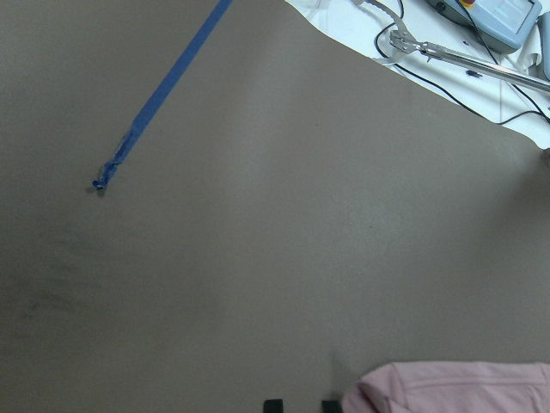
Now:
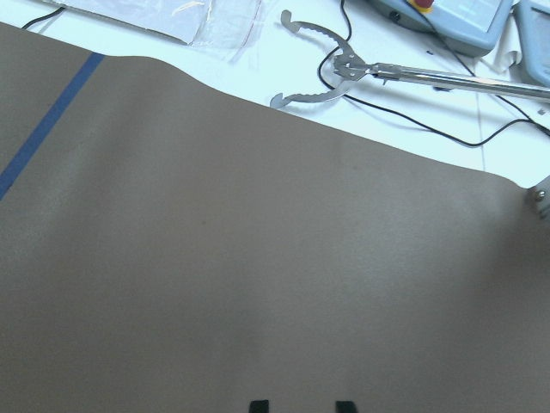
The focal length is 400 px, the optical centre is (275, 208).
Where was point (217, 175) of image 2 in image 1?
[324, 94]
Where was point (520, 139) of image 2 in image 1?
[531, 128]
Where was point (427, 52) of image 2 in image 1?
[463, 42]
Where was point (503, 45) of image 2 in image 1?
[526, 47]
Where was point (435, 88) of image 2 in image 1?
[468, 71]
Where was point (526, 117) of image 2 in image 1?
[538, 110]
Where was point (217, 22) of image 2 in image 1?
out of view
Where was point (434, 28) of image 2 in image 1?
[473, 23]
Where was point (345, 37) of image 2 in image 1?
[399, 16]
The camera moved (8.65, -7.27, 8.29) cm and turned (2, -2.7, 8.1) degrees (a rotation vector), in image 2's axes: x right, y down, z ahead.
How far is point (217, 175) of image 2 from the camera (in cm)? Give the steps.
In image 1: (324, 94)
Lens distortion: small
With the camera's turn undone = (324, 94) rotated by (-2, 2.7, -8.1) degrees = (327, 101)
Disparity in x = 327 − 217 = 110 px
Pixels from centre = 327 − 275 = 52 px
Depth = (focal length × move right − pixels from centre × move ahead) ÷ disparity = (400 × 8.65 − 52 × 8.29) ÷ 110 = (3460 − 431.08) ÷ 110 = 3028.92 ÷ 110 = 27.5 cm
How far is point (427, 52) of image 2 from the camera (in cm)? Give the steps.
In image 1: (463, 42)
Lens distortion: small
With the camera's turn undone = (463, 42) rotated by (-2, 2.7, -8.1) degrees = (459, 28)
Disparity in x = 459 − 427 = 32 px
Pixels from centre = 459 − 275 = 184 px
Depth = (focal length × move right − pixels from centre × move ahead) ÷ disparity = (400 × 8.65 − 184 × 8.29) ÷ 32 = (3460 − 1525.36) ÷ 32 = 1934.64 ÷ 32 = 60.5 cm
